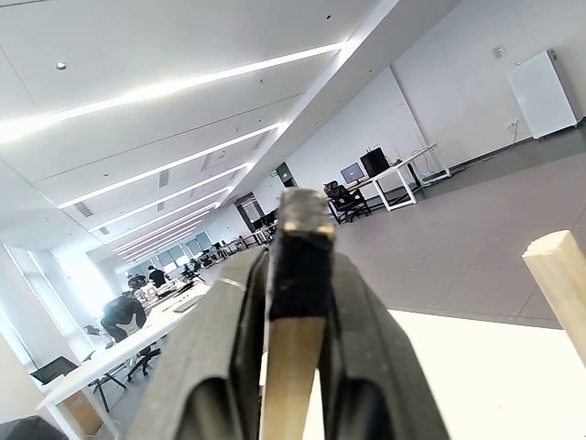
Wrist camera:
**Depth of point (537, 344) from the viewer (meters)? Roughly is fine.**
approximately 0.38 meters

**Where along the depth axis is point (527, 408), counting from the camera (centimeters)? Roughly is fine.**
approximately 31 centimeters

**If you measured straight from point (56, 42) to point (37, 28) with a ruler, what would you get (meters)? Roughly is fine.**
approximately 0.15 meters

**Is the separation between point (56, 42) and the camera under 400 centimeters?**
yep

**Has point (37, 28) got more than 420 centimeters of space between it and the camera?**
nope

